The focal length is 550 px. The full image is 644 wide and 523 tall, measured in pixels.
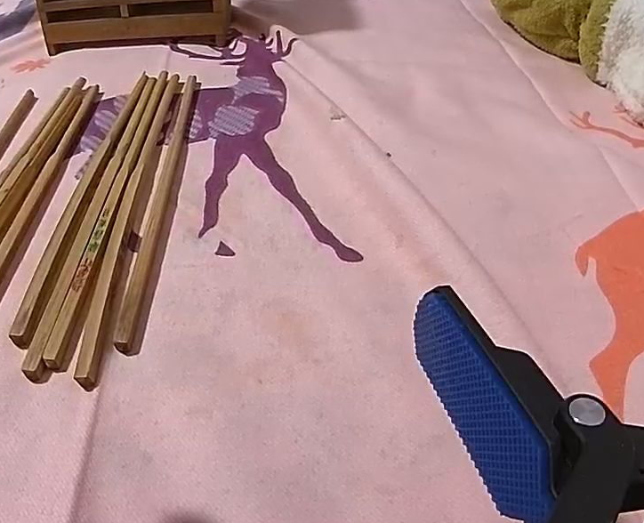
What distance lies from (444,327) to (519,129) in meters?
0.206

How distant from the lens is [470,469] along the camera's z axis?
0.155 meters

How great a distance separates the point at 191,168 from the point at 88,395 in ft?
0.418

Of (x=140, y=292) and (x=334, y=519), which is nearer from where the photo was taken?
(x=334, y=519)

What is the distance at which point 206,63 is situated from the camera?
0.334 meters

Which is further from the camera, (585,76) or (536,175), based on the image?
(585,76)

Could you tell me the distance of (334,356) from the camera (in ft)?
0.607

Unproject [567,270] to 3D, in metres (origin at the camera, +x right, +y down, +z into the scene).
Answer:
(0.102, 0.009, 0.212)

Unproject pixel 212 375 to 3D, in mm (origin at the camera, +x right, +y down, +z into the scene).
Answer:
(-35, 38, 177)

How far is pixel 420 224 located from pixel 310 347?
0.244 feet

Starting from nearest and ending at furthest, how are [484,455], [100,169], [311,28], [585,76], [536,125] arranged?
1. [484,455]
2. [100,169]
3. [536,125]
4. [585,76]
5. [311,28]

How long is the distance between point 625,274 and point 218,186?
187 mm

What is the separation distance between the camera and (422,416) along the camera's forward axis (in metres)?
0.169

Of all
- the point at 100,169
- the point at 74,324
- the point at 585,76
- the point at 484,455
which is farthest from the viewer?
the point at 585,76

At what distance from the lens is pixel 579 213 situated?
23.4cm

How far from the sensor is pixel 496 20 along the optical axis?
0.390 meters

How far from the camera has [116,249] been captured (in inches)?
8.20

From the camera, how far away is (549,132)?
0.917ft

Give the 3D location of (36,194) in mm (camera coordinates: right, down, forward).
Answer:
(-133, -28, 229)

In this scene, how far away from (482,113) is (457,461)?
200 mm

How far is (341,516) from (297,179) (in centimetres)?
15.3

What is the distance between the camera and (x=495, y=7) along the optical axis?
407 mm

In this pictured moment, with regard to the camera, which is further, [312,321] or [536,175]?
[536,175]
